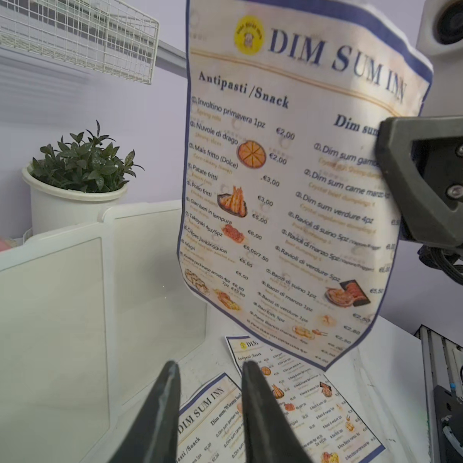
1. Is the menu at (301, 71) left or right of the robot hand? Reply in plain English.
I'd say right.
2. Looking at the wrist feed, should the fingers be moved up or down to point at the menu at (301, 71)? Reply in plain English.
The answer is up.
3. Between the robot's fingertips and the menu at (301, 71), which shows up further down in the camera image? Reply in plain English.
In the camera image, the robot's fingertips appear further down.
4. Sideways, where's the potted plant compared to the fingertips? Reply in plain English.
Approximately 22.4 cm left.
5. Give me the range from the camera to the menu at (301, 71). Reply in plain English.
That's 10.8 cm.
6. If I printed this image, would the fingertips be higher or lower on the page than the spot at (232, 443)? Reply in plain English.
The fingertips are higher in the image.
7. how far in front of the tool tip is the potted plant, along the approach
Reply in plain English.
Around 34.4 cm to go.
